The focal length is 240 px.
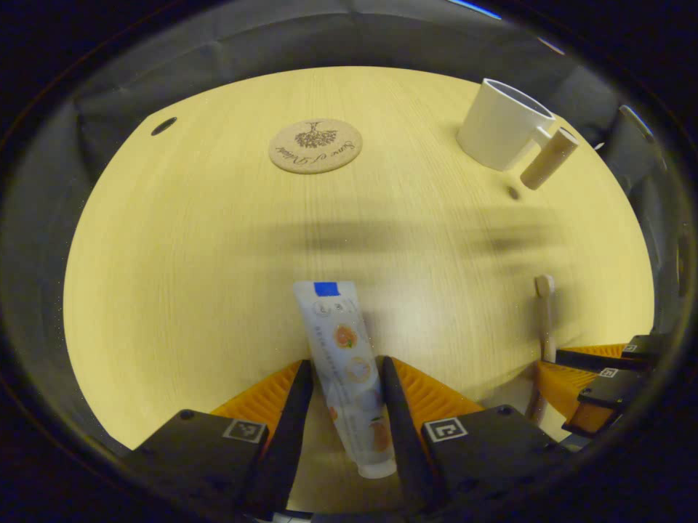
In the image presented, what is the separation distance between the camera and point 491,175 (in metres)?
0.190

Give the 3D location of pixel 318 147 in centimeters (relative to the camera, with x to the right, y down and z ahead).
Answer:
(-2.8, -12.0, 19.0)

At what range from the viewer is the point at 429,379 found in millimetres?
104

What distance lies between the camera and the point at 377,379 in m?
0.116

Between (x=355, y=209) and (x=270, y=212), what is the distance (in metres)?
0.067

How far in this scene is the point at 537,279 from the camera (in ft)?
0.519

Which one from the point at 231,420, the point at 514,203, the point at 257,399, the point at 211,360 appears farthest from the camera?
the point at 514,203

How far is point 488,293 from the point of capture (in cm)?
15.7

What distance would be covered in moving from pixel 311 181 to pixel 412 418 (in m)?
0.192

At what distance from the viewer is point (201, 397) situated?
0.403 ft

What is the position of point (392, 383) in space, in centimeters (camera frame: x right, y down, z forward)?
(2.3, 7.2, 10.4)

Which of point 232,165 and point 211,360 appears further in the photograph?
point 232,165

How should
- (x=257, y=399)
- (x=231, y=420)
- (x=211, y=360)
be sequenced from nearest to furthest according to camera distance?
(x=231, y=420)
(x=257, y=399)
(x=211, y=360)

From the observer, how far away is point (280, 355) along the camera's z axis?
0.452ft

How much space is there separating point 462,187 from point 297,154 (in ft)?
0.502

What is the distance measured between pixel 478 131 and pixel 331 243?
18.6 centimetres

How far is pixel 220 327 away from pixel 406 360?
13.3cm

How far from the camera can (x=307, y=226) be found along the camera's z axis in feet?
0.553

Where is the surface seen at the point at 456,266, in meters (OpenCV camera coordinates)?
(0.082, 0.004, 0.163)

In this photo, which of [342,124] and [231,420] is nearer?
[231,420]

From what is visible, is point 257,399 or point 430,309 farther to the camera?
point 430,309

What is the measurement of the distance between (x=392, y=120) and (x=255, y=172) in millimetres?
158

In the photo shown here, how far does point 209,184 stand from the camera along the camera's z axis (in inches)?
7.08
